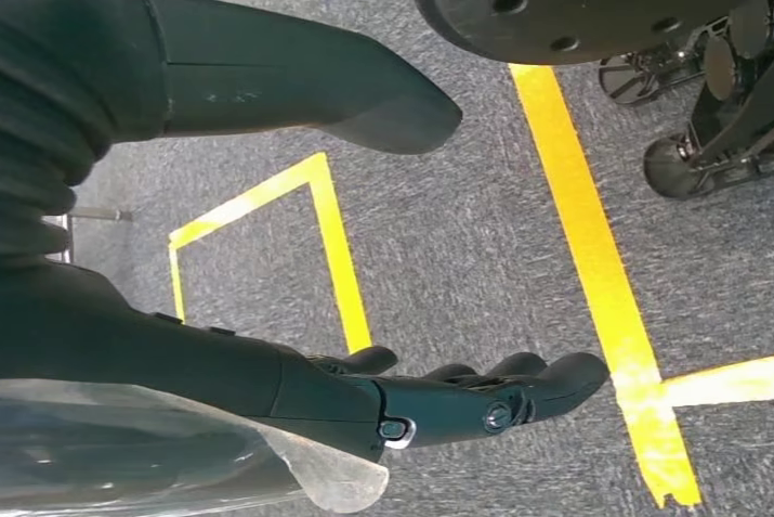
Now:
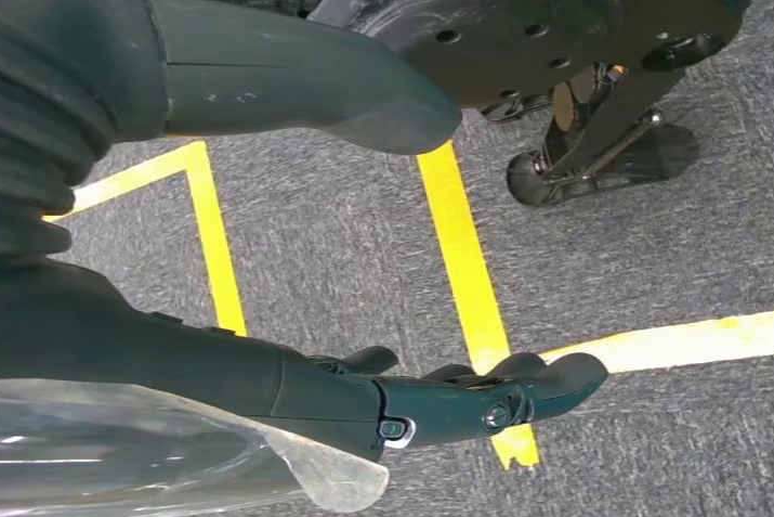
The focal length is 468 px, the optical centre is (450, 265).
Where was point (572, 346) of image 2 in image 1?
[736, 363]
